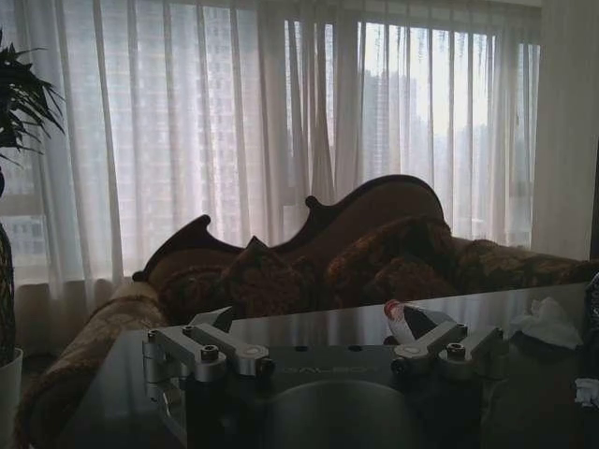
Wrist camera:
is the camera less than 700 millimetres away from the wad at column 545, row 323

yes

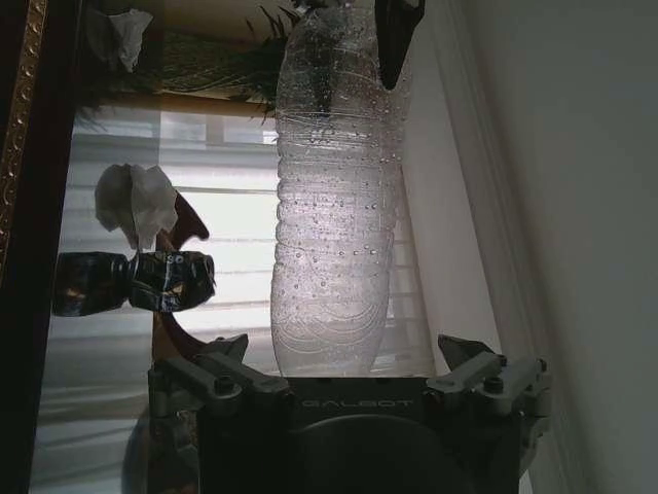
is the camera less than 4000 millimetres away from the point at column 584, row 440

yes

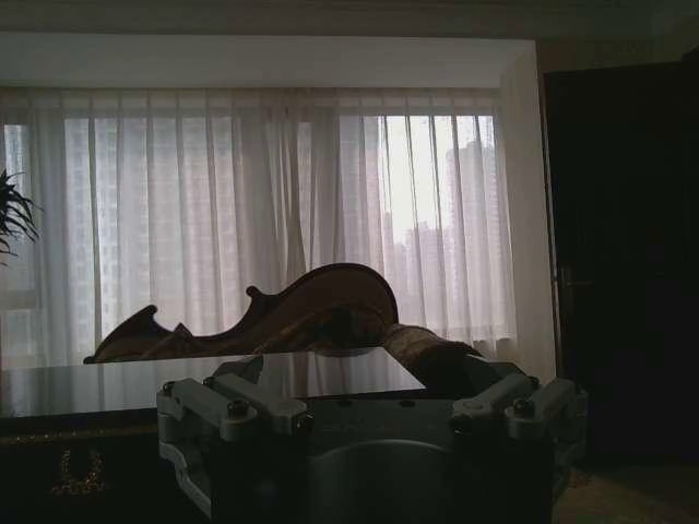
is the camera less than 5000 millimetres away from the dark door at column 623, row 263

yes

